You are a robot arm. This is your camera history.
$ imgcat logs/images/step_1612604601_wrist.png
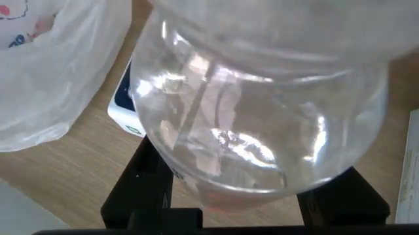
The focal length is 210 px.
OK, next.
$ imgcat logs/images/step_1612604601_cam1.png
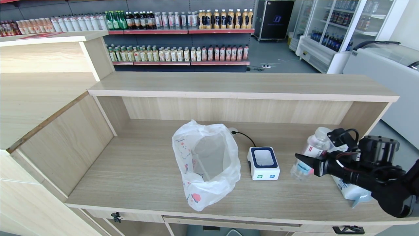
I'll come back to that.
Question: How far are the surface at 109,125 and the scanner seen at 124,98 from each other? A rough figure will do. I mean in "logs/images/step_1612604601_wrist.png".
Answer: ~8 centimeters.

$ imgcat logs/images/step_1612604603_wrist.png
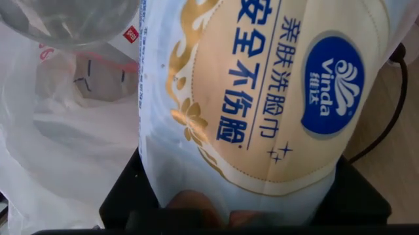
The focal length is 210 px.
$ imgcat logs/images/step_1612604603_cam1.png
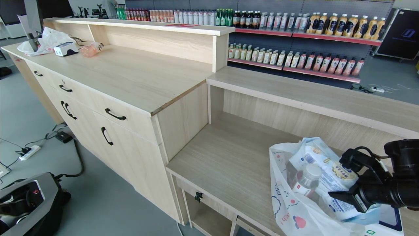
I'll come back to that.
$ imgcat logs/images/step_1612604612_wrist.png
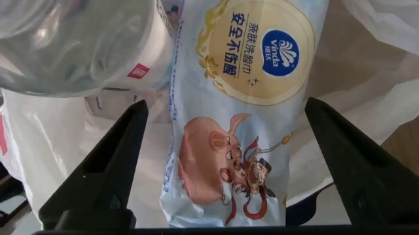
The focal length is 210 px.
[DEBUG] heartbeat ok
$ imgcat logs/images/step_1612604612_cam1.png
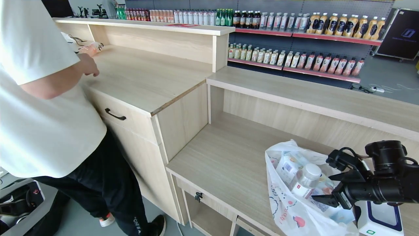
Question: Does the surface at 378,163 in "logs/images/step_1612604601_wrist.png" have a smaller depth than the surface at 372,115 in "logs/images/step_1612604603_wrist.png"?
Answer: Yes.

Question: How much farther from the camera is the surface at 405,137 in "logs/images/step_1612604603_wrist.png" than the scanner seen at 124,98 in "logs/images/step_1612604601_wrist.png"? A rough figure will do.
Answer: 4 centimeters.

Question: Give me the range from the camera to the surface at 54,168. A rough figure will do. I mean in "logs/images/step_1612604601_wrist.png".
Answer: ~27 centimeters.

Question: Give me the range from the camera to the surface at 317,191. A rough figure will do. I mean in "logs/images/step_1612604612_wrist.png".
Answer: ~19 centimeters.

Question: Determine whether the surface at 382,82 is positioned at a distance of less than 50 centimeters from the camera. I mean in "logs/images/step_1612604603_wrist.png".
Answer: Yes.

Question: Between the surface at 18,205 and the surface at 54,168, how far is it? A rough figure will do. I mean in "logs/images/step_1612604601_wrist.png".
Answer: ~6 centimeters.

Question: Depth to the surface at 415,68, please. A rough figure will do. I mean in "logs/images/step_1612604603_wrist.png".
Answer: ~25 centimeters.

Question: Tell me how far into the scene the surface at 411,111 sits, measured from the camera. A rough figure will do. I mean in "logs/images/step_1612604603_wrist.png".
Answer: ~26 centimeters.

